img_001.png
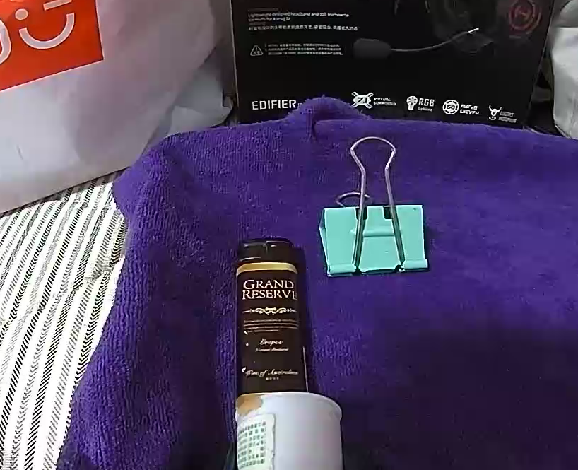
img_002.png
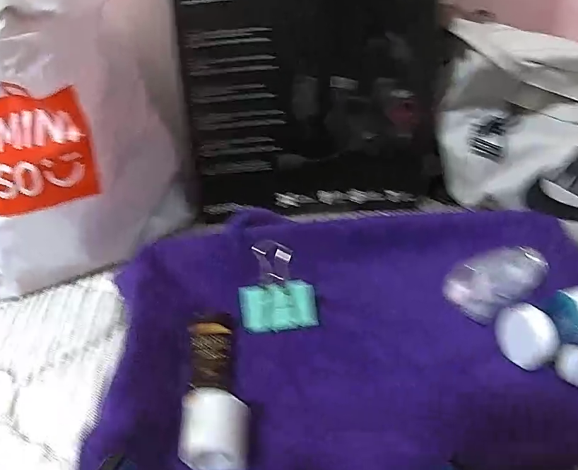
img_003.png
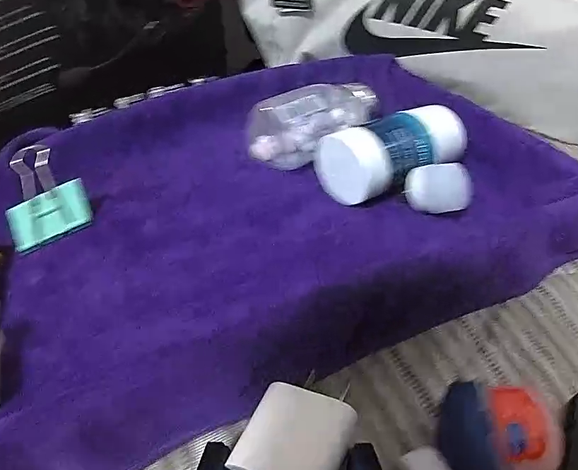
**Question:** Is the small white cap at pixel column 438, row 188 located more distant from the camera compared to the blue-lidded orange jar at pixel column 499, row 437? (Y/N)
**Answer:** Y.

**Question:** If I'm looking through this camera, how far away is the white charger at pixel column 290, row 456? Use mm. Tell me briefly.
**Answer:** I'd say 95 millimeters.

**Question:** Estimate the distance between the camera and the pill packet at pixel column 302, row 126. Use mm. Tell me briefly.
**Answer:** Depth: 223 millimeters.

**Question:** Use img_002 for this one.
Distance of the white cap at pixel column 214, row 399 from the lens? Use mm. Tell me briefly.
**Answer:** It's roughly 191 millimeters from the lens.

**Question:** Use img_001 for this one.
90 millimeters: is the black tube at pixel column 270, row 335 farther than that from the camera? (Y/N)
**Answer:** Y.

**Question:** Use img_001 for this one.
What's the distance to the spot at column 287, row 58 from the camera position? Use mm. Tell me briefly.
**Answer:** 255 millimeters from the camera.

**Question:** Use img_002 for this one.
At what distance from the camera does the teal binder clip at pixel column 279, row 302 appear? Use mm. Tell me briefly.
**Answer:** Looks like 266 millimeters.

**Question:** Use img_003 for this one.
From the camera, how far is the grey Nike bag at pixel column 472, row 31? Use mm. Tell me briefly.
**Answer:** Looks like 266 millimeters.

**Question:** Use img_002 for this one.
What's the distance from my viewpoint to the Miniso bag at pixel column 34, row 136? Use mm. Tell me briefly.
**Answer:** About 242 millimeters.

